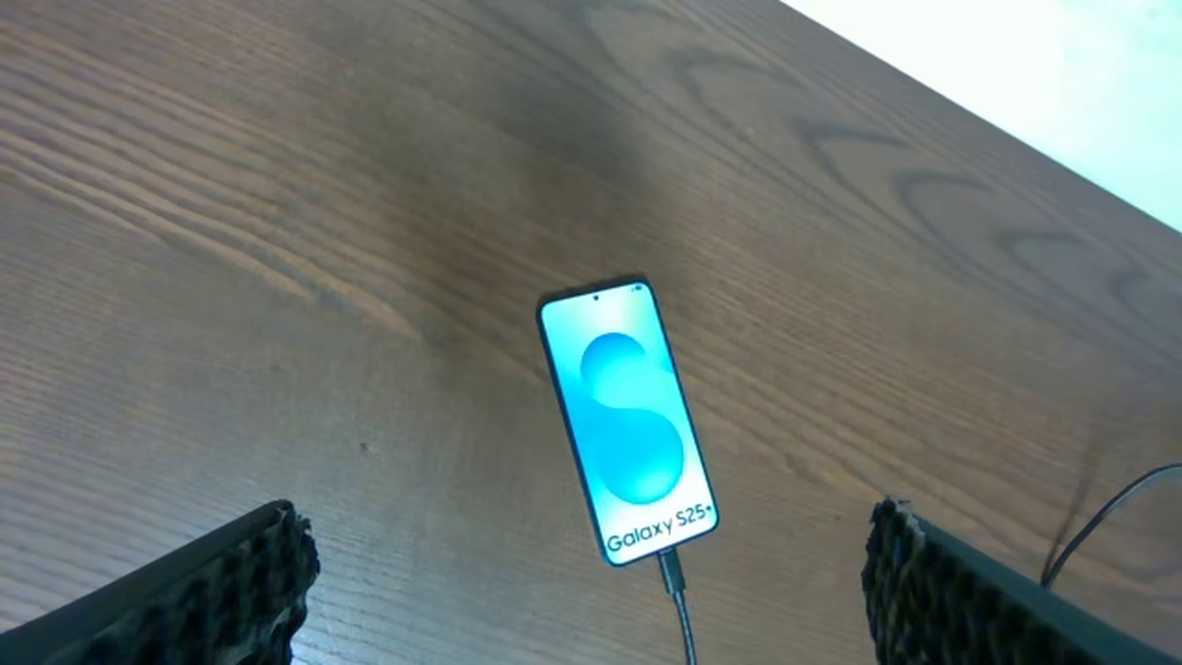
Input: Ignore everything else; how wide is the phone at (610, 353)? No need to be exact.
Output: It measures about 0.08 meters.
